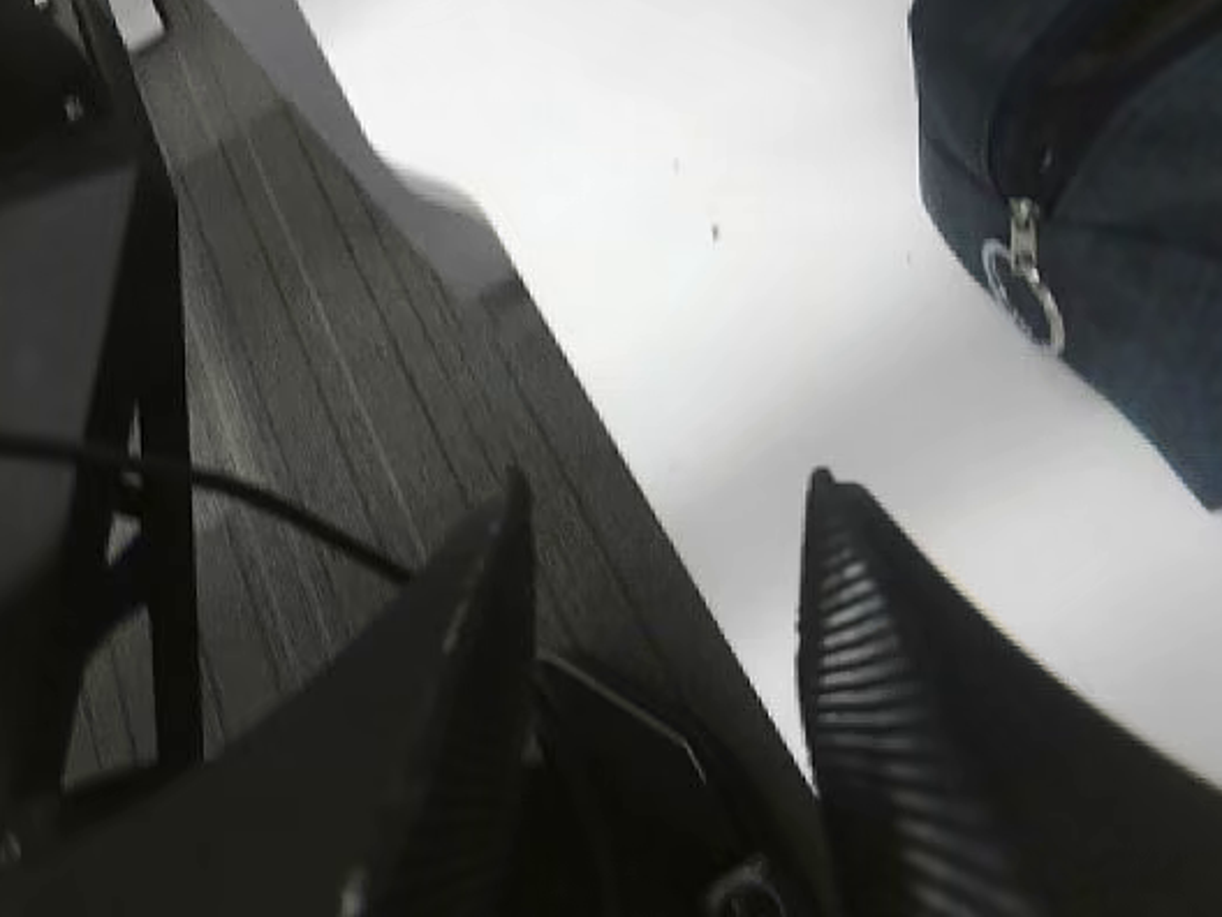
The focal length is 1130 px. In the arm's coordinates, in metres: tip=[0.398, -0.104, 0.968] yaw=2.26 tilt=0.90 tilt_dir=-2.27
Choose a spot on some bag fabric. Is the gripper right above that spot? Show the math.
Bag fabric: pixel (1165, 84)
Spot straight below the gripper: (824, 748)
Error right in the picture ≈ 0.081 m
Error up in the picture ≈ 0.098 m
Picture right, in the arm's axes = (cos(yaw), sin(yaw)) = (cos(2.26), sin(2.26)) = (-0.636, 0.772)
Picture up, in the arm's axes = (-sin(yaw), cos(yaw)) = (-0.772, -0.636)
Move = error right * picture right + error up * picture up = 0.081 * (-0.636, 0.772) + 0.098 * (-0.772, -0.636) = (-0.127, 0.000) m
Goal = tip + move = (0.398, -0.104) + (-0.127, 0.000) = (0.271, -0.104) m
Distance to move = sqrt((-0.127)^2 + 0.000^2) = 0.127 m
Lined up (within 0.02 m)? 0.127 >= 0.02, so no
